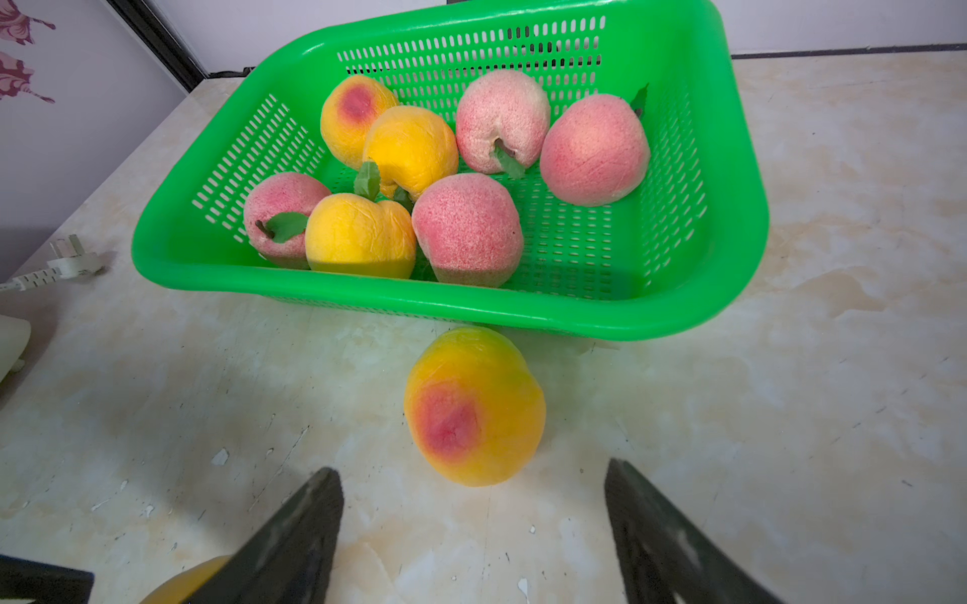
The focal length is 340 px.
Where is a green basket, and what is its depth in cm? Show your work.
Pixel: (632, 269)
Edges: (171, 170), (757, 170)
Apparent size = 757 - 171 = 586 px
Physical size: about 37.9 cm
Depth = focal length * physical size / apparent size = 340 * 37.9 / 586 = 22.0 cm
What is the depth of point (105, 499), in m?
0.251
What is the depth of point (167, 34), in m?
0.556
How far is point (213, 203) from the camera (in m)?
0.272
